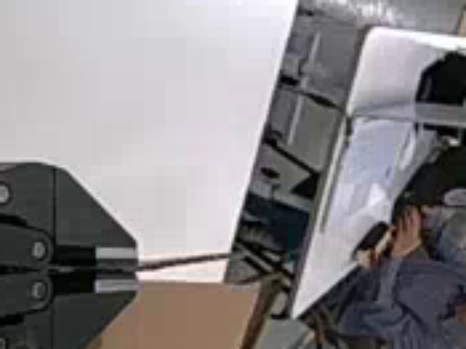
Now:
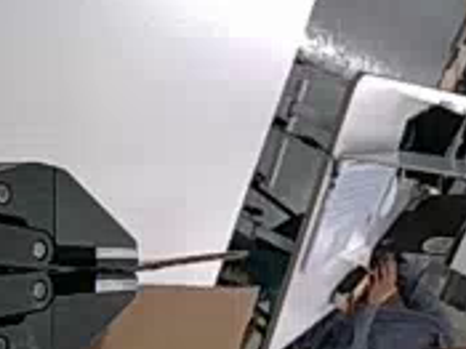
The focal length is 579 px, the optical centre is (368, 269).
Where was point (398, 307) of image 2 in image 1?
[423, 259]
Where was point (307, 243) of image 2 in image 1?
[326, 202]
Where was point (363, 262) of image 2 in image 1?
[384, 217]
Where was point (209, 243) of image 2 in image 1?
[220, 215]
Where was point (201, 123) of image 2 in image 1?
[201, 97]
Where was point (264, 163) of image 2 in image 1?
[278, 123]
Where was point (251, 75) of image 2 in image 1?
[250, 43]
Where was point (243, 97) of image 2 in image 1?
[243, 66]
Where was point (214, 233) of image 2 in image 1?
[225, 204]
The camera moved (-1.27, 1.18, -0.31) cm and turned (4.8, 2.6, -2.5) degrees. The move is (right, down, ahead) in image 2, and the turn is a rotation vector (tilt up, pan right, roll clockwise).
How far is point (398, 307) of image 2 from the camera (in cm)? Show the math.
In image 1: (423, 259)
Lens distortion: small
Corrected for the turn = (423, 259) rotated by (-4.8, -2.6, 2.5) degrees = (396, 309)
Shift in x = 396 - 398 = -2 px, too small to triangulate
Depth by eye: about 211.3 cm
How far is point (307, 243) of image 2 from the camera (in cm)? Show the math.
In image 1: (326, 202)
Lens distortion: small
Corrected for the turn = (326, 202) rotated by (-4.8, -2.6, 2.5) degrees = (302, 248)
Shift in x = 302 - 307 = -5 px, too small to triangulate
Depth by eye: about 110.3 cm
